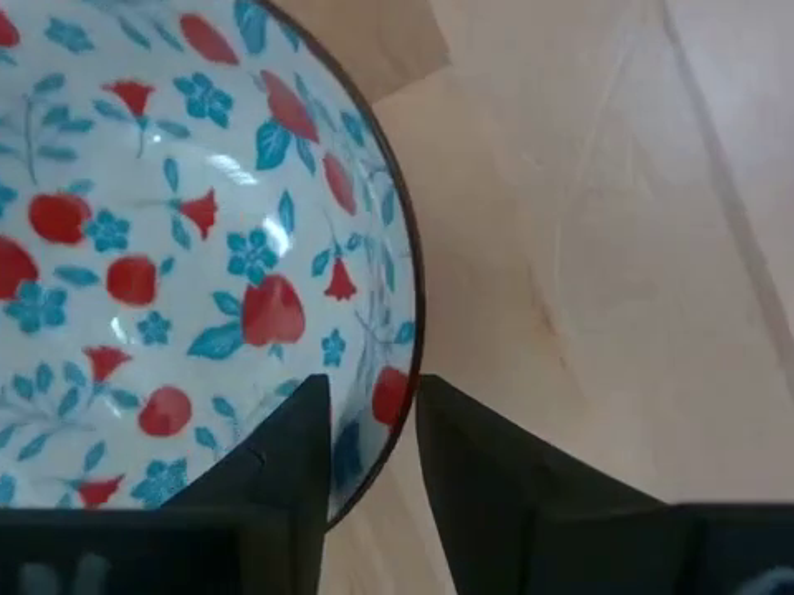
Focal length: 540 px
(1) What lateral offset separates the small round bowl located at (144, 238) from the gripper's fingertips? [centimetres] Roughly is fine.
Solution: left 6 cm
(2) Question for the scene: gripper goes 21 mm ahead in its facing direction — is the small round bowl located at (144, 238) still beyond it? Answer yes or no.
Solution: yes
